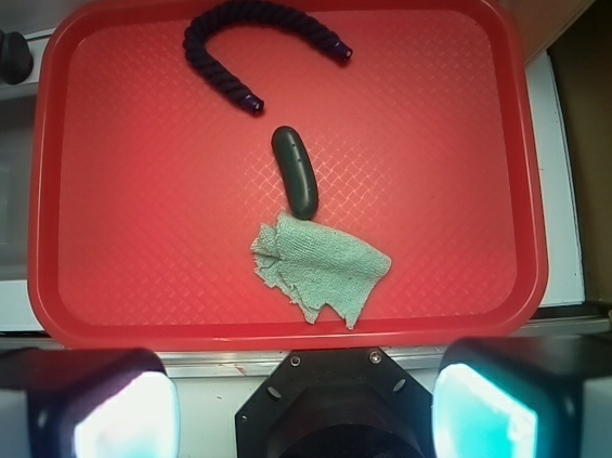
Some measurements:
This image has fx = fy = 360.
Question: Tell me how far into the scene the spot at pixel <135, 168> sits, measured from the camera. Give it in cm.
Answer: 28.8 centimeters or so.

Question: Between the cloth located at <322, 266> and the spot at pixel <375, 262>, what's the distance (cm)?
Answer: That's roughly 4.0 centimeters.

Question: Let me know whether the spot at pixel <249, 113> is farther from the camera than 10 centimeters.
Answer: yep

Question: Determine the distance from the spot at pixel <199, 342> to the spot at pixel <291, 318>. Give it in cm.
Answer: approx 7.1 centimeters

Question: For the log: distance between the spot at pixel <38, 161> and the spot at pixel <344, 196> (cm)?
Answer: They're about 24.9 centimeters apart.

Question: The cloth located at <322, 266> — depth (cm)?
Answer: 26.6 centimeters from the camera.

